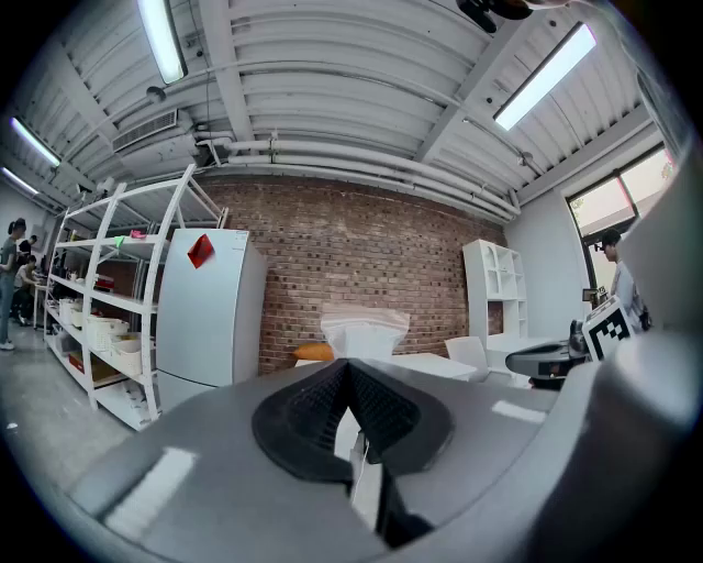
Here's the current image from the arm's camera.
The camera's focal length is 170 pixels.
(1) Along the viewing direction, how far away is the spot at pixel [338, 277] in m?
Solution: 1.50 metres.
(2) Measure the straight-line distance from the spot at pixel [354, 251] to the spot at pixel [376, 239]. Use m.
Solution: 0.28 metres.
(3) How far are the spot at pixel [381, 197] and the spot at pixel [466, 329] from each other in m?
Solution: 1.86 metres.
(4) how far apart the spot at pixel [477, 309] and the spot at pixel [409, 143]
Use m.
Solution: 2.08 metres.
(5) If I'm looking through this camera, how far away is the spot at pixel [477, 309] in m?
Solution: 1.56 metres.
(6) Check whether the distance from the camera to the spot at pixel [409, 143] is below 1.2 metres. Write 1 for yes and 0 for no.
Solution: 0
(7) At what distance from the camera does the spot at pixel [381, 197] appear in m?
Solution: 1.81 metres.
